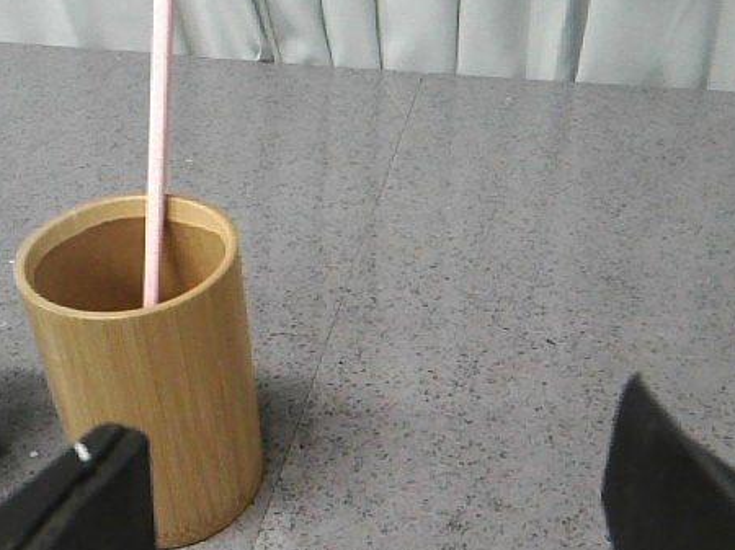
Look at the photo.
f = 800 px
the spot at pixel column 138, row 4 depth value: 77 cm.
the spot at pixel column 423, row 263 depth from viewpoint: 51 cm.
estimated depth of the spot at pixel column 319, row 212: 56 cm.
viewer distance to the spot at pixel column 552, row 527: 36 cm.
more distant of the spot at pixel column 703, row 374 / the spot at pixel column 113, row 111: The spot at pixel column 113, row 111.
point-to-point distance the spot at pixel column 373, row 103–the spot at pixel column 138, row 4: 26 cm.
